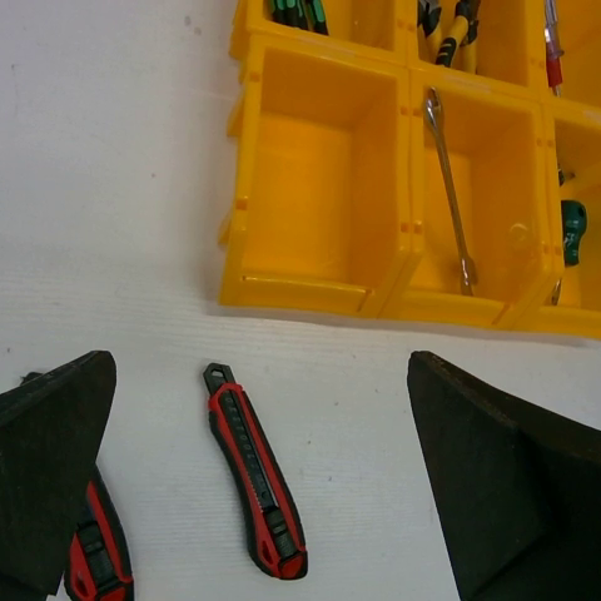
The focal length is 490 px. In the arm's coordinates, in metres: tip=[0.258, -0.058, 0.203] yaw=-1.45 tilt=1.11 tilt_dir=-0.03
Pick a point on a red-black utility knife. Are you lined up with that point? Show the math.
Red-black utility knife: at (277, 545)
Going straight down, the gripper lands at: (185, 386)
Error right in the image: about 0.063 m
Error up in the image: about -0.106 m
Image right, in the arm's axes = (cos(yaw), sin(yaw)) = (cos(-1.45), sin(-1.45)) = (0.121, -0.993)
Image up, in the arm's axes = (-sin(yaw), cos(yaw)) = (0.993, 0.121)
Move = error right * image right + error up * image up = 0.063 * (0.121, -0.993) + (-0.106) * (0.993, 0.121) = (-0.098, -0.075) m
New position = tip + move = (0.258, -0.058) + (-0.098, -0.075) = (0.160, -0.133) m
Length of the move = sqrt((-0.098)^2 + (-0.075)^2) = 0.123 m
Lined up (within 0.02 m)? 0.123 >= 0.02, so no
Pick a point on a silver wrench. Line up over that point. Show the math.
Silver wrench: at (435, 118)
Going straight down, the gripper lands at: (185, 386)
Error right in the image: about 0.177 m
Error up in the image: about 0.204 m
Image right, in the arm's axes = (cos(yaw), sin(yaw)) = (cos(-1.45), sin(-1.45)) = (0.121, -0.993)
Image up, in the arm's axes = (-sin(yaw), cos(yaw)) = (0.993, 0.121)
Move = error right * image right + error up * image up = 0.177 * (0.121, -0.993) + 0.204 * (0.993, 0.121) = (0.224, -0.151) m
New position = tip + move = (0.258, -0.058) + (0.224, -0.151) = (0.482, -0.209) m
Length of the move = sqrt(0.224^2 + (-0.151)^2) = 0.270 m
Lined up already (within 0.02 m)? 0.270 >= 0.02, so no
